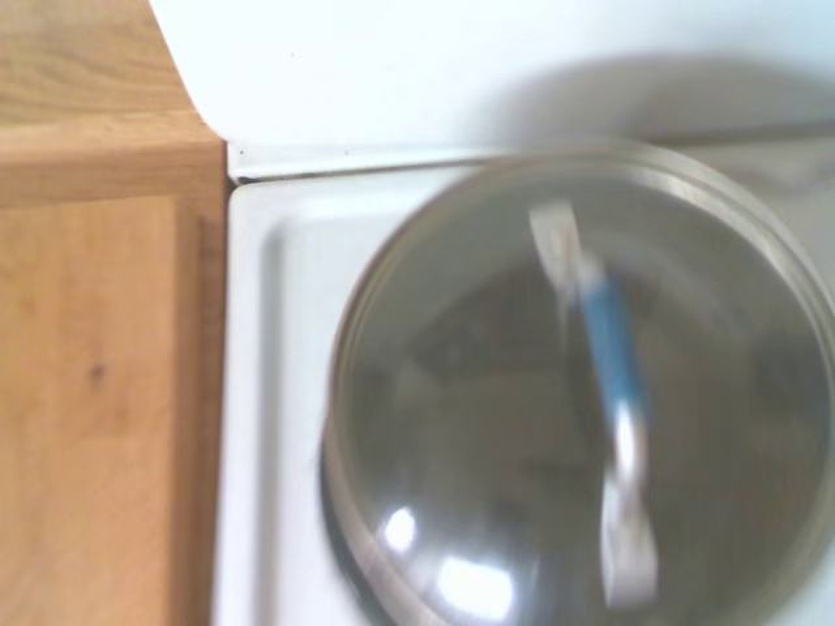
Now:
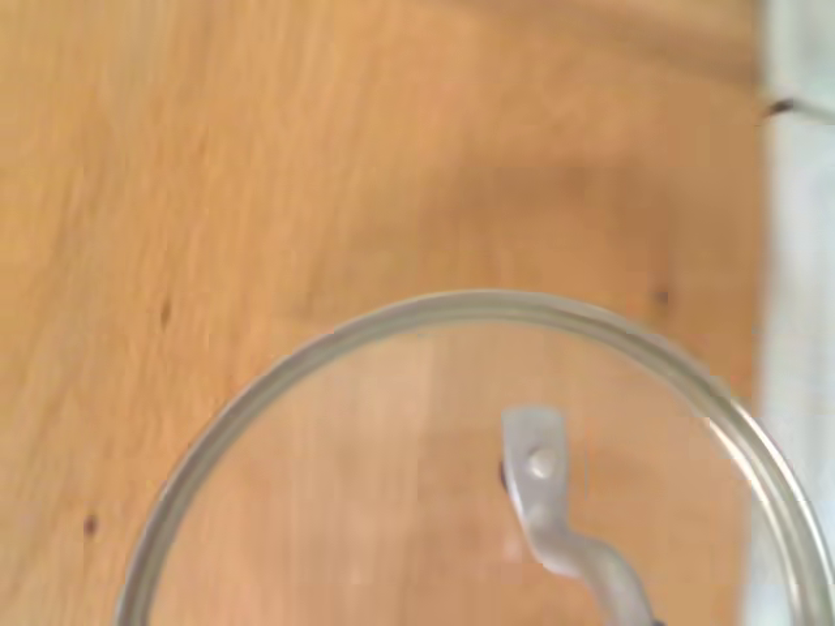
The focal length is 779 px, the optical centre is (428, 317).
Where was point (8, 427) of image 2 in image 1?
out of view
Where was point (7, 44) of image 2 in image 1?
out of view
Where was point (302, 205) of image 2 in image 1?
out of view
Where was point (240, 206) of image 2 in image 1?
out of view
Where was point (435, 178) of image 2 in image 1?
out of view
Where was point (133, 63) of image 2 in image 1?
out of view
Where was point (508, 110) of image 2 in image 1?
out of view
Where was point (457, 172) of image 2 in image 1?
out of view
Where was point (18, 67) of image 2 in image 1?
out of view
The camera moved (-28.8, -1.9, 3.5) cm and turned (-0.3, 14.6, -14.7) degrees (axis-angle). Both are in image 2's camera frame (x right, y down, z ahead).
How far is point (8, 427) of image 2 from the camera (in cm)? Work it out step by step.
Same point in image 1: out of view, so can't triangulate
Estimated depth: about 20.1 cm
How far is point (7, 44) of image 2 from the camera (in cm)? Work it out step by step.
Same point in image 1: out of view, so can't triangulate
Estimated depth: about 21.7 cm
